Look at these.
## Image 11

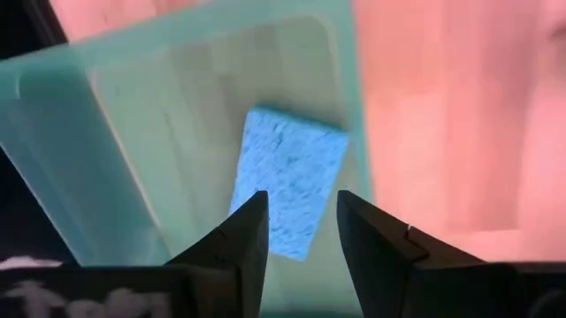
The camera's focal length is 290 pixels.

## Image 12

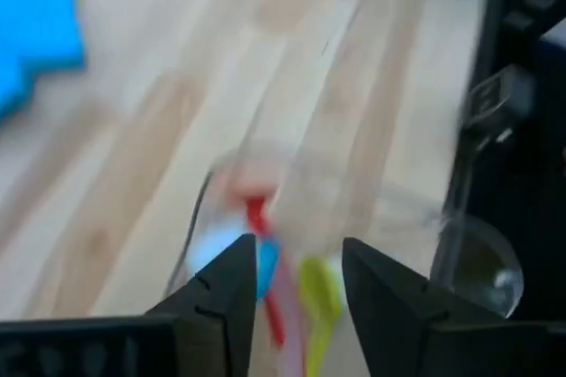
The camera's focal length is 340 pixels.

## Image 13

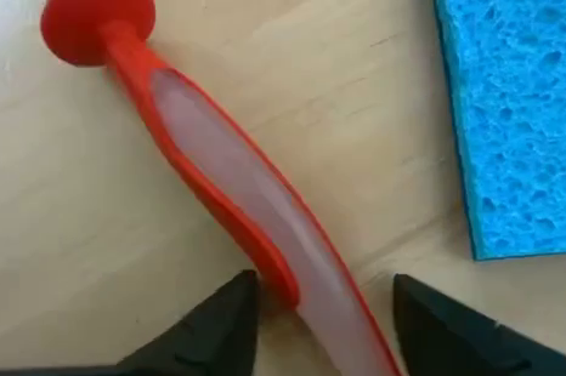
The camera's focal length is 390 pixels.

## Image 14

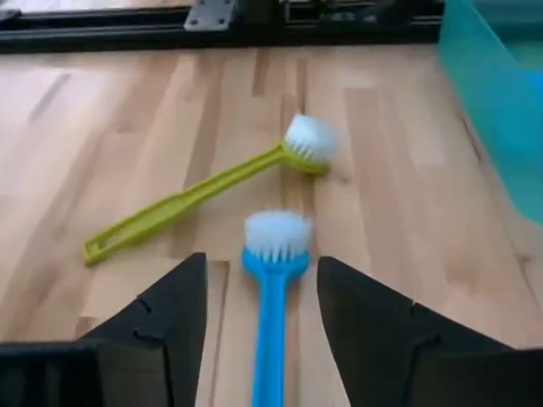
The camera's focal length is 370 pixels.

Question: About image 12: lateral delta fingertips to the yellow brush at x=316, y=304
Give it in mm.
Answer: Right: 24 millimetres

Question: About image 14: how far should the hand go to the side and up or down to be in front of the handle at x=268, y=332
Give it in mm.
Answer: Right: 9 millimetres, then down: 75 millimetres

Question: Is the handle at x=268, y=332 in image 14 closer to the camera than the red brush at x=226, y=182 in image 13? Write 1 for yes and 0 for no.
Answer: 0

